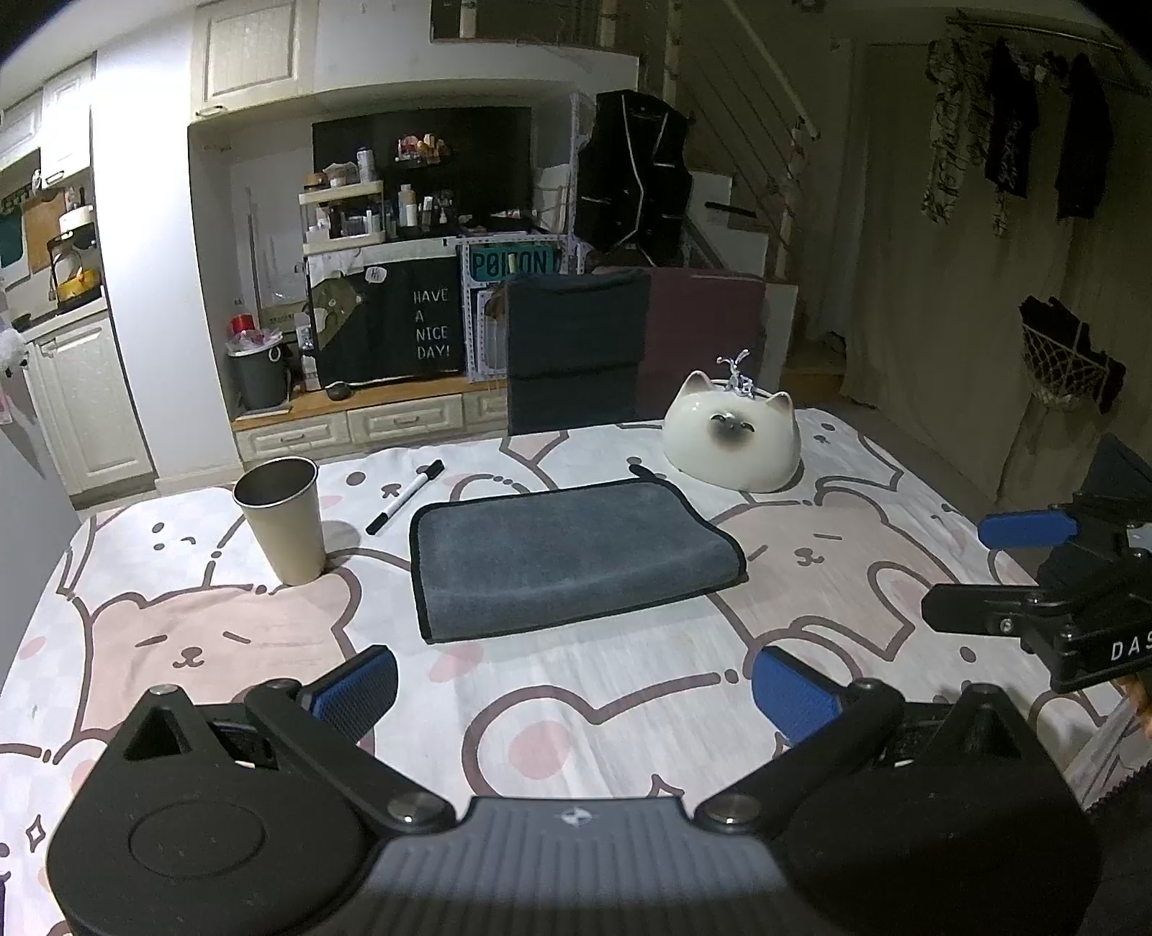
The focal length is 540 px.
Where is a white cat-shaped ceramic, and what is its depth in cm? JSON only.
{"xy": [734, 440], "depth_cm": 60.2}
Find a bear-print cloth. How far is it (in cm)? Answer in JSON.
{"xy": [638, 703], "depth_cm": 39.3}
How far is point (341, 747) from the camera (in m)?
0.073
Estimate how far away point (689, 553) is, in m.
0.501
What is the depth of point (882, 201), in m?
2.213
